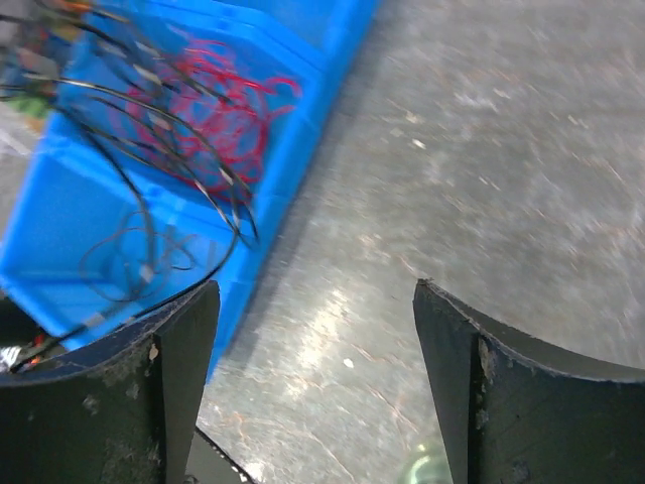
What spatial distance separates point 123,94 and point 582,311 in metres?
0.465

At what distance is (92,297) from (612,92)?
514 millimetres

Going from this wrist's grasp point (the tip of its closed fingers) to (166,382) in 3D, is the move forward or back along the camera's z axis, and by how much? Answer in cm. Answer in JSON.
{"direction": "back", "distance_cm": 5.0}

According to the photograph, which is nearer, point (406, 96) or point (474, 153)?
point (474, 153)

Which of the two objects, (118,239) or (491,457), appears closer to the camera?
(491,457)

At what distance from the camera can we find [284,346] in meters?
0.377

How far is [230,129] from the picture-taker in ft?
1.395

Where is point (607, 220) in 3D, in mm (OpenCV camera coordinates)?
(209, -16, 284)

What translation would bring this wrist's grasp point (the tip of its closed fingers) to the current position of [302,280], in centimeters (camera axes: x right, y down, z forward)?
(-1.5, 1.8, 22.8)

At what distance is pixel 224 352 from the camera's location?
0.404m

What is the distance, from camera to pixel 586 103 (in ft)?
0.974

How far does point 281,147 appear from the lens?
1.111 feet

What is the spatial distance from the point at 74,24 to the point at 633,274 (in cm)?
64.2

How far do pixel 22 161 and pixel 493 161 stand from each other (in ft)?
2.128

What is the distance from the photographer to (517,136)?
1.031 feet

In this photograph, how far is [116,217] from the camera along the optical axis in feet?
1.513

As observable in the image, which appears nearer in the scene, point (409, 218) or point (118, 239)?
point (409, 218)

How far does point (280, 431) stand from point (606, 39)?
1.392ft

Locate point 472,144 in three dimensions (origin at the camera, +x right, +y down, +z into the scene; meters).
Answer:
(0.126, -0.082, 0.328)

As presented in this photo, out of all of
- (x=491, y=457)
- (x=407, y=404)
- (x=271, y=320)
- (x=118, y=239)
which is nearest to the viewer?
(x=491, y=457)

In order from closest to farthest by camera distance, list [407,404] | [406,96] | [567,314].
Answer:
[567,314], [407,404], [406,96]

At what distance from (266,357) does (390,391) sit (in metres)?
0.124

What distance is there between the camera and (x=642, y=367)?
26.7cm

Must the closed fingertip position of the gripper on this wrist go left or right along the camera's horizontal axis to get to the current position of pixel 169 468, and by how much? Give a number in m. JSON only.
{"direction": "left", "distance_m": 0.037}

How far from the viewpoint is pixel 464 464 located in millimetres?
101

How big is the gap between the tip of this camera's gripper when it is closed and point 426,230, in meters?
0.210

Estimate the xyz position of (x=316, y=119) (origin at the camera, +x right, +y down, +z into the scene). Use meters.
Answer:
(-0.003, -0.109, 0.350)
